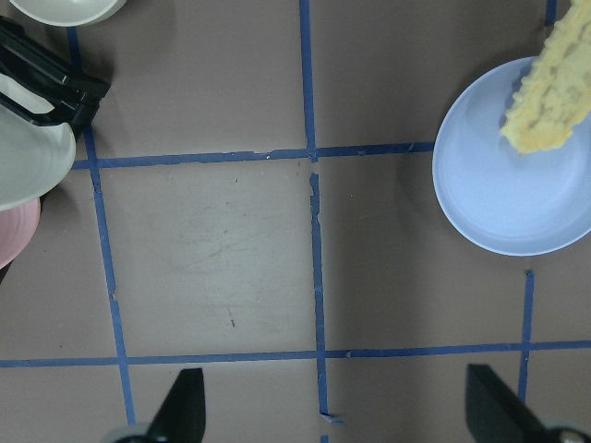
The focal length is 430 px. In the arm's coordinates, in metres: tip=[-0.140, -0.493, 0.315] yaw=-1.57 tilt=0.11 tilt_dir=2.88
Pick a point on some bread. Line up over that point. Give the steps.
Bread: pixel (553, 92)
Where the gripper would land: (317, 213)
Gap right in the image ≈ 0.220 m
Gap up in the image ≈ 0.122 m
Image right, in the arm's axes = (cos(yaw), sin(yaw)) = (cos(-1.57), sin(-1.57)) = (0.001, -1.000)
Image up, in the arm's axes = (-sin(yaw), cos(yaw)) = (1.000, 0.001)
Move = gap right × image right + gap up × image up = 0.220 × (0.001, -1.000) + 0.122 × (1.000, 0.001) = (0.122, -0.220) m
Goal = tip + move = (-0.140, -0.493) + (0.122, -0.220) = (-0.018, -0.713) m
Length of the move = √(0.122² + (-0.220)²) = 0.252 m
Lined up before moving (within 0.02 m)? 0.252 ≥ 0.02, so no
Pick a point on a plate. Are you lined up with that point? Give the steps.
Plate: pixel (517, 207)
Where the gripper would land: (317, 213)
Gap right in the image ≈ 0.216 m
Gap up in the image ≈ 0.006 m
Image right, in the arm's axes = (cos(yaw), sin(yaw)) = (cos(-1.57), sin(-1.57)) = (0.001, -1.000)
Image up, in the arm's axes = (-sin(yaw), cos(yaw)) = (1.000, 0.001)
Move = gap right × image right + gap up × image up = 0.216 × (0.001, -1.000) + 0.006 × (1.000, 0.001) = (0.006, -0.216) m
Goal = tip + move = (-0.140, -0.493) + (0.006, -0.216) = (-0.134, -0.709) m
Length of the move = √(0.006² + (-0.216)²) = 0.216 m
Lined up (within 0.02 m)? 0.216 ≥ 0.02, so no
